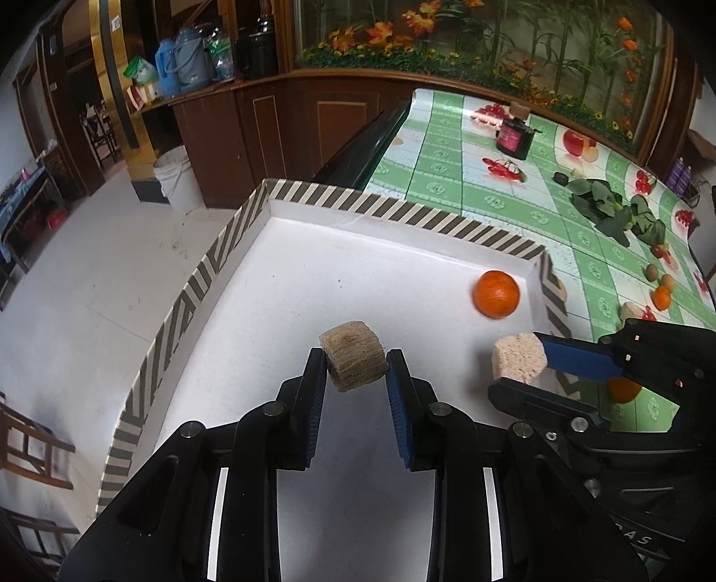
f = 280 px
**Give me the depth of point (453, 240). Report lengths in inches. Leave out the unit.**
7.5

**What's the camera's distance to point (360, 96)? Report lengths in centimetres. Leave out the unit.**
96.4

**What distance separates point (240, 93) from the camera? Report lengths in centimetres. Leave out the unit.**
89.2

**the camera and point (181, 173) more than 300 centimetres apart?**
no

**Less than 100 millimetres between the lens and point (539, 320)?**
no

